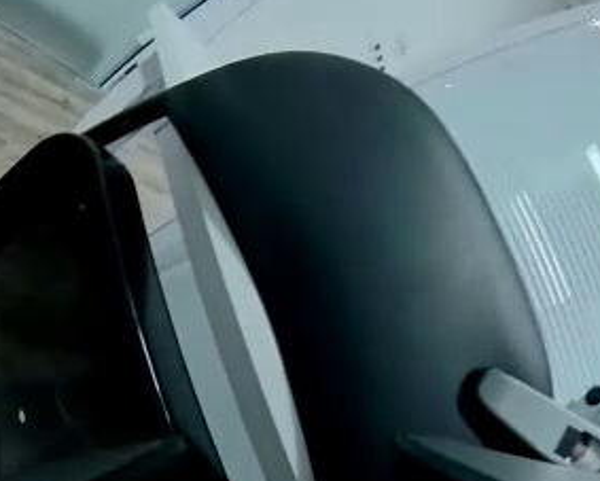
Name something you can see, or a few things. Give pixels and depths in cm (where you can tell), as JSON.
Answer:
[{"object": "backrest", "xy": [336, 259], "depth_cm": 21.8}, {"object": "pale frame tube", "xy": [249, 431]}, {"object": "seat", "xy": [49, 321]}]

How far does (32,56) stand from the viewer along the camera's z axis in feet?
3.398

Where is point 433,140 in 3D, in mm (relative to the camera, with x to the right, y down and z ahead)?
(98, -75, 227)

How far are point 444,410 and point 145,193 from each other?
1.521 m

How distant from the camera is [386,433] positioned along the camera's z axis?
0.620 feet

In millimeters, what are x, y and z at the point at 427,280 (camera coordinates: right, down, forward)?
(87, 26, 209)

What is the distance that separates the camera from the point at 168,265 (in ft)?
3.171

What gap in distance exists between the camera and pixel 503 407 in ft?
0.531

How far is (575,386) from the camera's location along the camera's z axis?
0.593 meters

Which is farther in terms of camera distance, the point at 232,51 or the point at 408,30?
the point at 408,30

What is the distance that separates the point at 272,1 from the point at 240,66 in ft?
6.122

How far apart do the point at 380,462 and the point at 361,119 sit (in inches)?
9.69

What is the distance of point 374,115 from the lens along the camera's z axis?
0.233m

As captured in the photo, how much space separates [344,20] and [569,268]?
2.032 meters

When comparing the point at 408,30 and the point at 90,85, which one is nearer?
the point at 90,85

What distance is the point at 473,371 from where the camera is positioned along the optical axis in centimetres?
19.0

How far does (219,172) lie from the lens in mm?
249

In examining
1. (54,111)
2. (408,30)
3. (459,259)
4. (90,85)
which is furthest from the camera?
(408,30)
